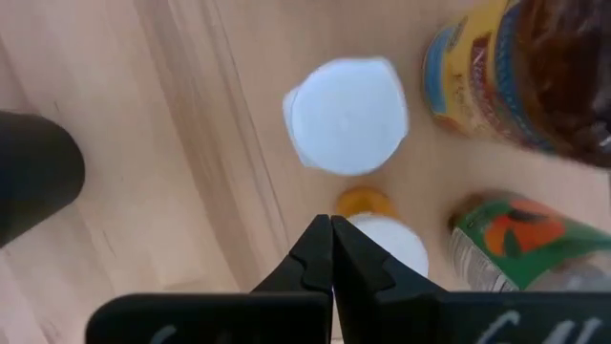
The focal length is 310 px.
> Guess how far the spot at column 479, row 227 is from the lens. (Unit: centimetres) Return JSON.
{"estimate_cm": 16}
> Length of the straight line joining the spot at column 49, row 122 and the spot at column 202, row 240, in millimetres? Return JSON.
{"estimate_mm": 157}
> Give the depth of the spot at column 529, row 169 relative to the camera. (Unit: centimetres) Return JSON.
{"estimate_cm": 18}
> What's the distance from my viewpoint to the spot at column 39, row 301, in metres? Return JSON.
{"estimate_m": 0.30}
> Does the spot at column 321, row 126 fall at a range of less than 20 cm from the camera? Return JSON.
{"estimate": true}
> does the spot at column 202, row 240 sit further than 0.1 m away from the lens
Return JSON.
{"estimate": true}
